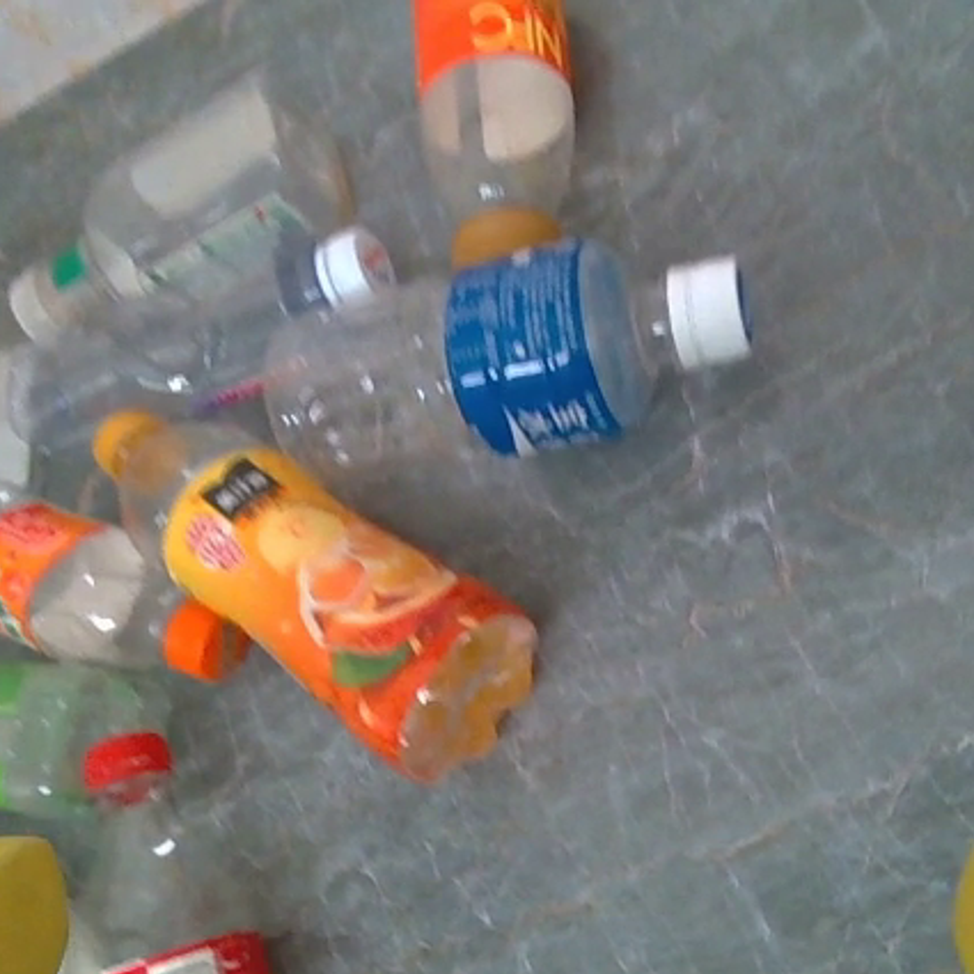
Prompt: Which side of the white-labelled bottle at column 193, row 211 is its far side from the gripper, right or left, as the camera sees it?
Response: left

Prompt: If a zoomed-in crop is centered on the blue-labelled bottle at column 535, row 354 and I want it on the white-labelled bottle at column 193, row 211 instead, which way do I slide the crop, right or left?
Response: left

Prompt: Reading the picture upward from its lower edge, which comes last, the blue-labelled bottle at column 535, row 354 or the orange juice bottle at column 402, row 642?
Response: the blue-labelled bottle

